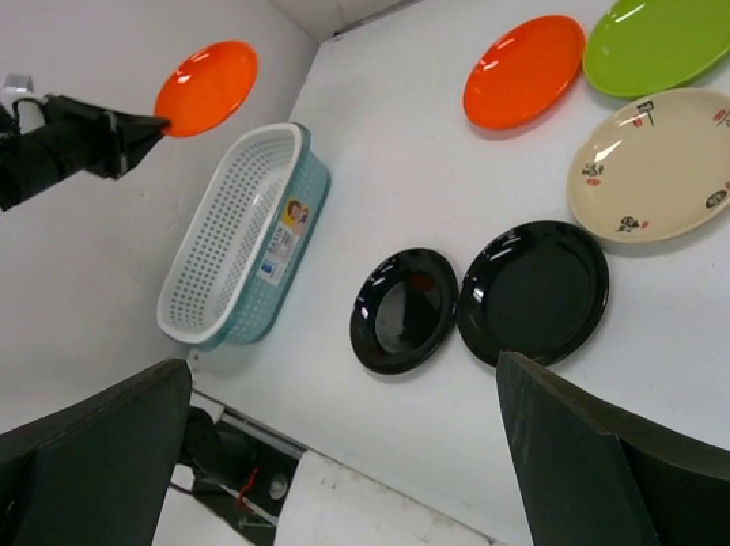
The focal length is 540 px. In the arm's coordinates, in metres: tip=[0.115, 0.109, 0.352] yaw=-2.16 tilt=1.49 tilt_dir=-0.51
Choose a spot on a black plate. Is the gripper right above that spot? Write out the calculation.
Black plate: at (536, 289)
Going straight down, the gripper lands at: (685, 527)
Offset right in the picture: about -0.061 m
Offset up in the picture: about 0.213 m
Picture right, in the arm's axes = (cos(yaw), sin(yaw)) = (cos(-2.16), sin(-2.16)) = (-0.556, -0.831)
Picture up, in the arm's axes = (-sin(yaw), cos(yaw)) = (0.831, -0.556)
Move = offset right * picture right + offset up * picture up = -0.061 * (-0.556, -0.831) + 0.213 * (0.831, -0.556) = (0.211, -0.068) m
New position = tip + move = (0.115, 0.109) + (0.211, -0.068) = (0.326, 0.041) m
Distance to move = sqrt(0.211^2 + (-0.068)^2) = 0.222 m
Lined up (within 0.02 m)? 0.222 >= 0.02, so no
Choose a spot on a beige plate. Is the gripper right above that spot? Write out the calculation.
Beige plate: at (672, 158)
Going straight down, the gripper lands at: (685, 527)
Offset right in the picture: about 0.081 m, ignoring height (the point only appears left of the landing spot because of the viewpoint)
Offset up in the picture: about 0.287 m
Picture right, in the arm's axes = (cos(yaw), sin(yaw)) = (cos(-2.16), sin(-2.16)) = (-0.556, -0.831)
Picture up, in the arm's axes = (-sin(yaw), cos(yaw)) = (0.831, -0.556)
Move = offset right * picture right + offset up * picture up = 0.081 * (-0.556, -0.831) + 0.287 * (0.831, -0.556) = (0.193, -0.227) m
New position = tip + move = (0.115, 0.109) + (0.193, -0.227) = (0.308, -0.118) m
Distance to move = sqrt(0.193^2 + (-0.227)^2) = 0.298 m
Lined up (within 0.02 m)? 0.298 >= 0.02, so no
